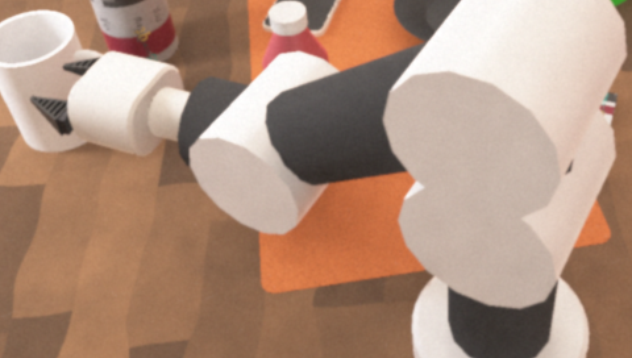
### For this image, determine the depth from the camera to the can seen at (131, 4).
84.1 cm

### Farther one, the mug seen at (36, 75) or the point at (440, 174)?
The mug seen at (36, 75)

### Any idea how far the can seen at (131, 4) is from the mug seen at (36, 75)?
13.1 cm

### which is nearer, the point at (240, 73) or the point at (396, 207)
The point at (396, 207)

